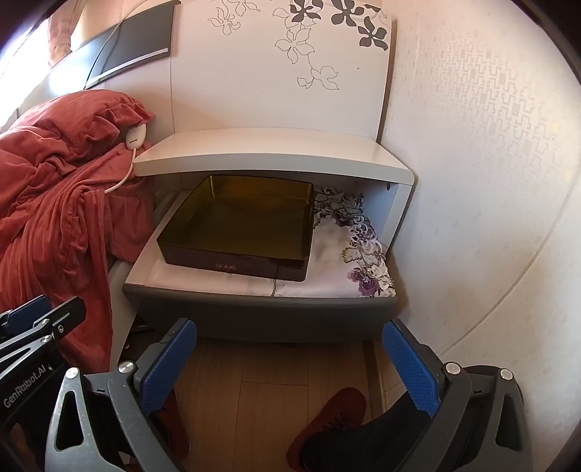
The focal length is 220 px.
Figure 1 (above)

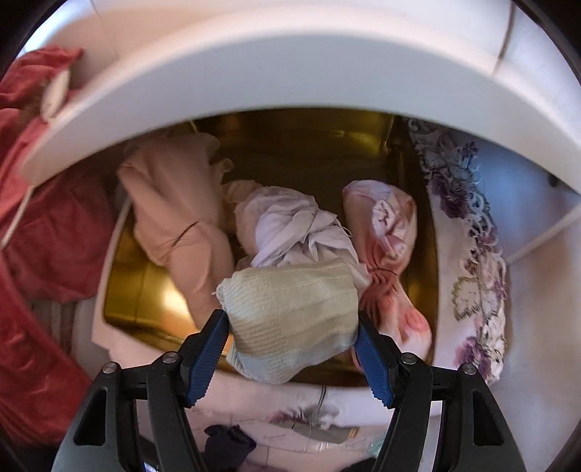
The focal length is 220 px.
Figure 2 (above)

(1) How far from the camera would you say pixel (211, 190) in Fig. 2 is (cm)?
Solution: Pixel (211, 190) in Fig. 2 sits 17.5 cm from the camera.
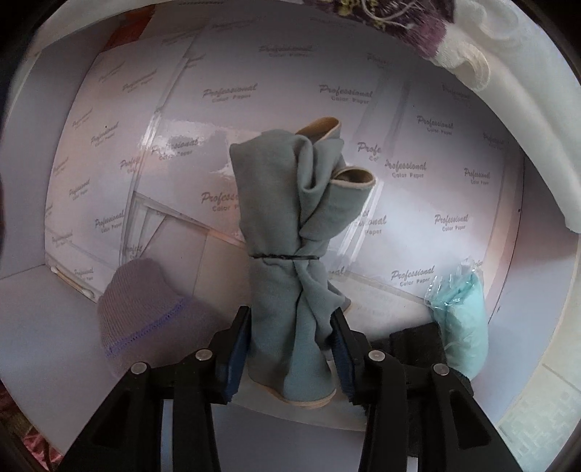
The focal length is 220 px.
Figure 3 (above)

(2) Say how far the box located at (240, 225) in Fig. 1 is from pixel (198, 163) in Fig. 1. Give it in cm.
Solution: The direct distance between the box located at (240, 225) in Fig. 1 and pixel (198, 163) in Fig. 1 works out to 19.0 cm.
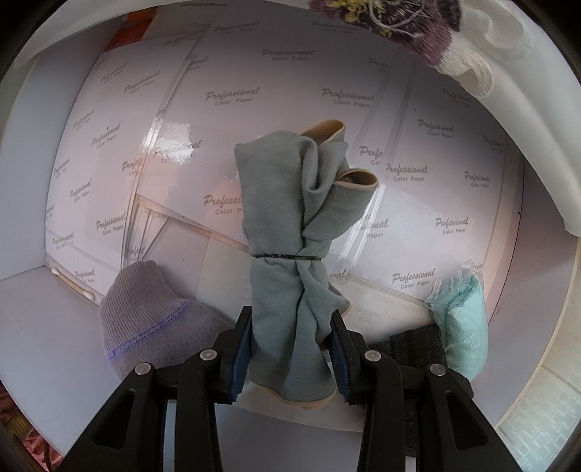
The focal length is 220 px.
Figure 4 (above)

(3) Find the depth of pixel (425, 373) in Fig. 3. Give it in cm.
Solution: Pixel (425, 373) in Fig. 3 sits 6.8 cm from the camera.
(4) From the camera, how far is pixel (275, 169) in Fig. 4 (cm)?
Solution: The picture puts pixel (275, 169) in Fig. 4 at a depth of 8.5 cm.
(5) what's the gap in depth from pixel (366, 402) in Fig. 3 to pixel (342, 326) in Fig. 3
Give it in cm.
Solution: Relative to the camera, pixel (342, 326) in Fig. 3 is deeper than pixel (366, 402) in Fig. 3 by 3.0 cm.
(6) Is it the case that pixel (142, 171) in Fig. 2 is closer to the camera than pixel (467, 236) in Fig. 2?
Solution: Yes.
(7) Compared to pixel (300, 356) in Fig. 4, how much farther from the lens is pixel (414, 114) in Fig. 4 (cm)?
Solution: Seen from the camera, pixel (414, 114) in Fig. 4 lies further off than pixel (300, 356) in Fig. 4 by about 3.0 cm.
